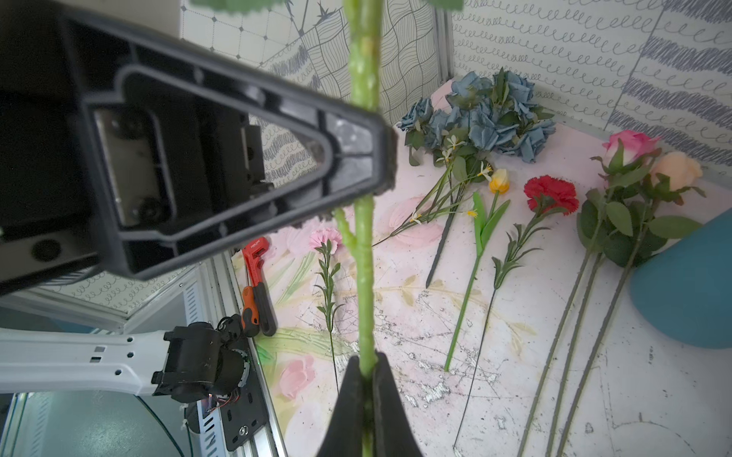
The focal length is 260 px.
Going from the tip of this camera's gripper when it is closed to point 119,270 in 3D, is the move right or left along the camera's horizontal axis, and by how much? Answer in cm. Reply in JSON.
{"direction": "left", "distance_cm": 6.8}

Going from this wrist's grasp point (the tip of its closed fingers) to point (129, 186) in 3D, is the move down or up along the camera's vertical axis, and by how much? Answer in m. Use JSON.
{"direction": "up", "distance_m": 0.060}

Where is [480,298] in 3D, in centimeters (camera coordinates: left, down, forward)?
(-18.0, 10.6, 38.8)

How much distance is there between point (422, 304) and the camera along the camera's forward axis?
41.1 centimetres

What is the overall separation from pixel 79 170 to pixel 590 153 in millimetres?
611

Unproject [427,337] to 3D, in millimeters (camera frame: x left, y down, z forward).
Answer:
(-99, 160, 385)

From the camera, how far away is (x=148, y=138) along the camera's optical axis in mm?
69

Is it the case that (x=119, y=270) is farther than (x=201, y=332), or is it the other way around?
(x=201, y=332)

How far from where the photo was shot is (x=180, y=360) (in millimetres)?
336

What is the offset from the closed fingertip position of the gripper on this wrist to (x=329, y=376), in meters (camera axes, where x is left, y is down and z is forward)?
(0.053, 0.175, 0.308)

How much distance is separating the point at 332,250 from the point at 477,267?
0.25 meters

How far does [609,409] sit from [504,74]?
461 mm

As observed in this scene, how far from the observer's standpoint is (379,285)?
0.45 m

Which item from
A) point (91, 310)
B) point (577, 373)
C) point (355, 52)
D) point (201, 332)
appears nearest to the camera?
point (355, 52)

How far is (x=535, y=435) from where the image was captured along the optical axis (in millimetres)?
296

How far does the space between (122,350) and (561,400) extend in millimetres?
531

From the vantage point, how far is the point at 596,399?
0.965ft

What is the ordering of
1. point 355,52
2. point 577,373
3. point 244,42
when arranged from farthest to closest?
point 244,42 → point 577,373 → point 355,52

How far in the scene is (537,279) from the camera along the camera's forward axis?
0.38m

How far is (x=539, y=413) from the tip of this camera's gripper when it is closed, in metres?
0.34

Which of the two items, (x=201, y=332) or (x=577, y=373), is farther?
(x=201, y=332)

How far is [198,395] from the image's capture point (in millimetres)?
344

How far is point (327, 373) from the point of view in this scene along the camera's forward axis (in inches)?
16.01

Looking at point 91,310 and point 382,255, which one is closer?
point 382,255

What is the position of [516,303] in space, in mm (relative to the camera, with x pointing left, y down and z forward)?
(-223, 108, 369)

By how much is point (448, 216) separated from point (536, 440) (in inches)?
11.83
